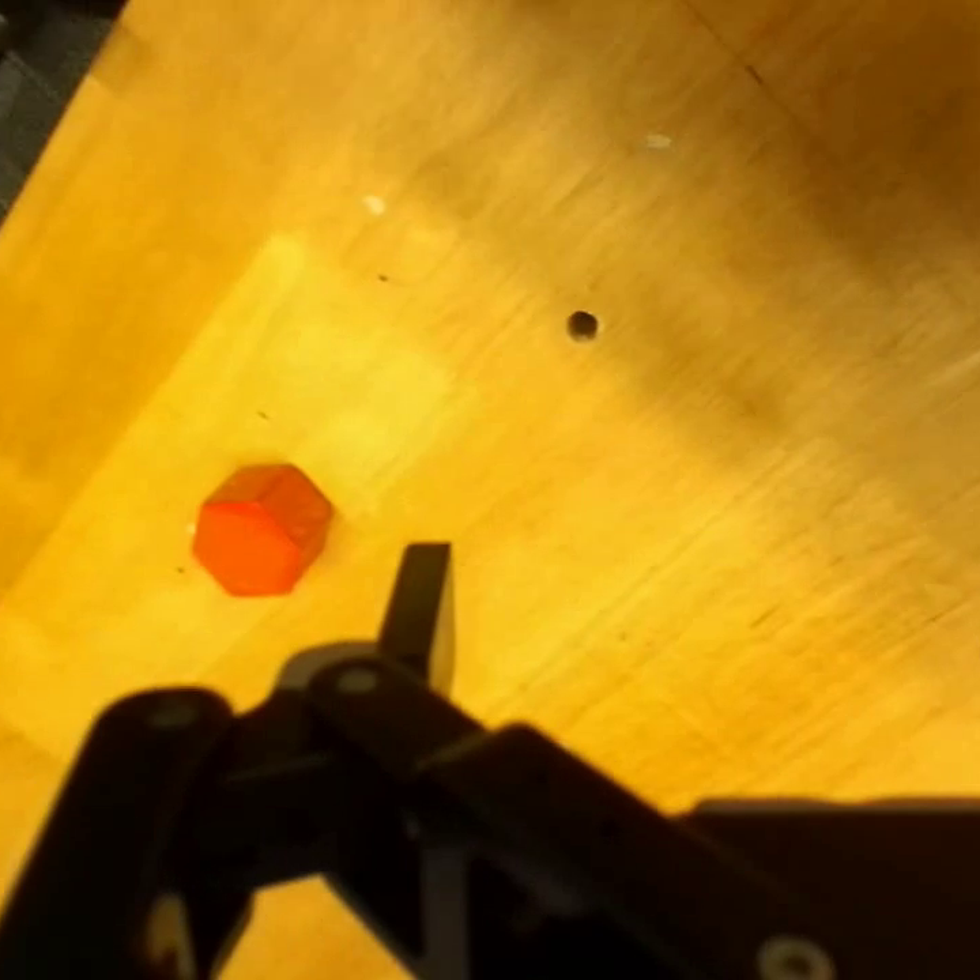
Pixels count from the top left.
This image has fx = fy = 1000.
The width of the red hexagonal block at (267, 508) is 1.7 in.
